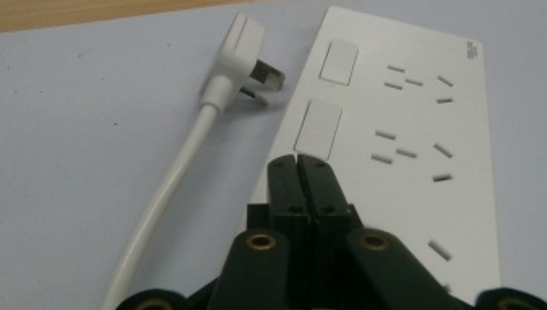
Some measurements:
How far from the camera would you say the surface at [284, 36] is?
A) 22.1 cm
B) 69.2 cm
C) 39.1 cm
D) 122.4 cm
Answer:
A
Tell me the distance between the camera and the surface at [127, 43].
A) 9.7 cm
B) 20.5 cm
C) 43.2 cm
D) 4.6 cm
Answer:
B
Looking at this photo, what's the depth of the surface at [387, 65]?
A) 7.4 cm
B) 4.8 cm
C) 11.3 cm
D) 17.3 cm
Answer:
D
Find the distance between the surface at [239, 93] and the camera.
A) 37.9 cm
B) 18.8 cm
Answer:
B
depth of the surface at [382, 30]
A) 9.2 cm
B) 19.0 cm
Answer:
B
